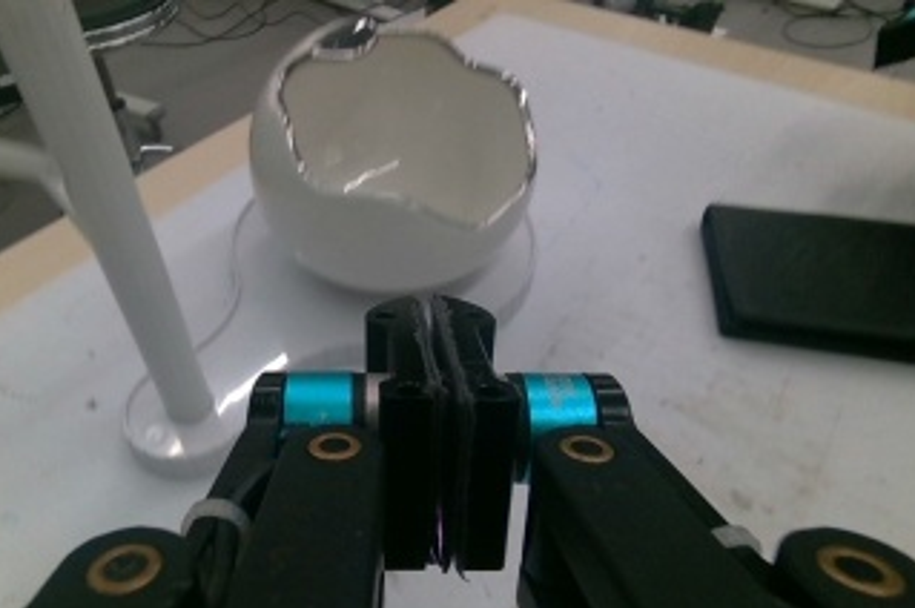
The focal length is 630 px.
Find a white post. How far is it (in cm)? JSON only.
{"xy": [41, 35], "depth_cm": 14.5}
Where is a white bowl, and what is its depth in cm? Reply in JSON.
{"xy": [394, 133], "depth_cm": 32.9}
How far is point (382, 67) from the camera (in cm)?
30.5
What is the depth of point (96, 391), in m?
0.29
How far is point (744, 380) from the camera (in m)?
0.29
